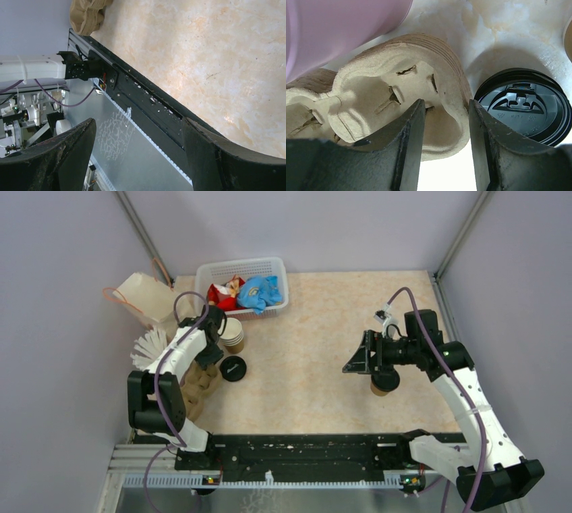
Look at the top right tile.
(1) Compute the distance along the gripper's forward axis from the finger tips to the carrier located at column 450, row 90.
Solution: 5 mm.
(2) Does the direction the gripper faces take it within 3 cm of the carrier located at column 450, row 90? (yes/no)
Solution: Yes.
